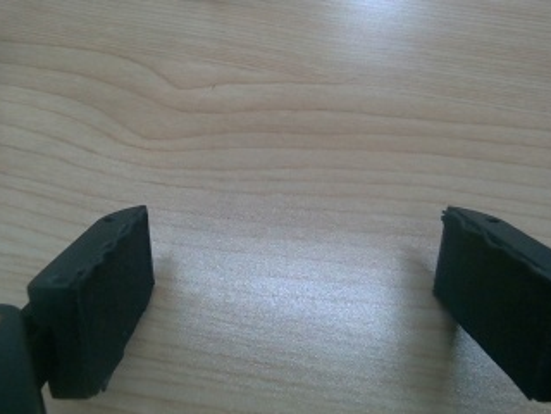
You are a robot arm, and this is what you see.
Query: Estimate the real-world distance between pixel (538, 318) and pixel (376, 159).
Result: Measured in 3D, the distance from pixel (538, 318) to pixel (376, 159) is 2.8 in.
Query: How far away does pixel (178, 282) sit from the point where this was shot?
Result: The z-distance from the camera to pixel (178, 282) is 4.0 in.
Query: Farther one, pixel (112, 395) or pixel (538, 318)?
Result: Between pixel (112, 395) and pixel (538, 318), the one lying at greater depth is pixel (112, 395).
Query: Pixel (345, 356) closer than 2 in to the lens? Reply YES or NO.
Result: NO
